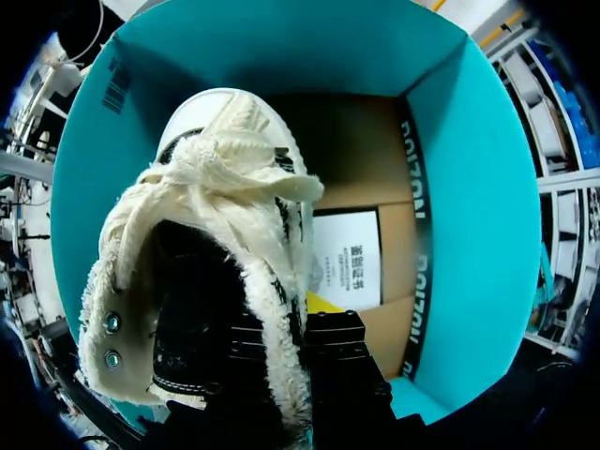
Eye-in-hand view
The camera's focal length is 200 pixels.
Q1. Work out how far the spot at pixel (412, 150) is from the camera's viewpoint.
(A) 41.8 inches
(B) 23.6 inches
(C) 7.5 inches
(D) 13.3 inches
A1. (C) 7.5 inches

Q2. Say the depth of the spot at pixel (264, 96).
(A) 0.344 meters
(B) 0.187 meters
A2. (B) 0.187 meters

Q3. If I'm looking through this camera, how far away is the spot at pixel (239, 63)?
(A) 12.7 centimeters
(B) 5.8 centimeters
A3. (A) 12.7 centimeters

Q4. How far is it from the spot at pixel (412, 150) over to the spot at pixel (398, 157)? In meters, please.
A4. 0.019 meters

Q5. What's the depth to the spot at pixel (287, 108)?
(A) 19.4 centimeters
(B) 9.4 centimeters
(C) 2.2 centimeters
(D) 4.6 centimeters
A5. (A) 19.4 centimeters

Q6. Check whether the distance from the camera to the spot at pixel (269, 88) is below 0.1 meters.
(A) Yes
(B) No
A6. (B) No

